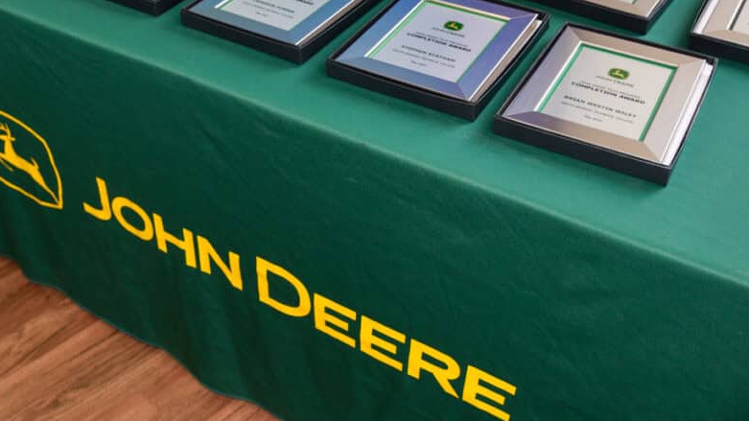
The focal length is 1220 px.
Operator: Could you check if the plaque with blue matting at <440, 48> is closer to the camera than 9.5 feet? Yes or no?
Robot: Yes
Operator: How far into the scene is the surface at <346, 243>, counting from the camera?
Robot: 6 feet
Operator: Compared with the framed plaque at <609, 101>, is the surface at <11, 104> closer to the camera? Yes or no?
Robot: No
Operator: Report the depth value at the blue certificate mat at <292, 2>.
Robot: 6 feet
